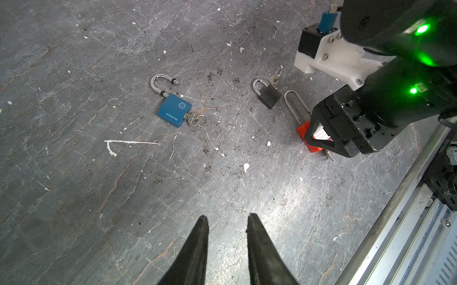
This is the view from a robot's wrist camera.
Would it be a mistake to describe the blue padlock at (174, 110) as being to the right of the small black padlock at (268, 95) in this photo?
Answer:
yes
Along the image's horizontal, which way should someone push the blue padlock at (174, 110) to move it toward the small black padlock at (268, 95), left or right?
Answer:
right
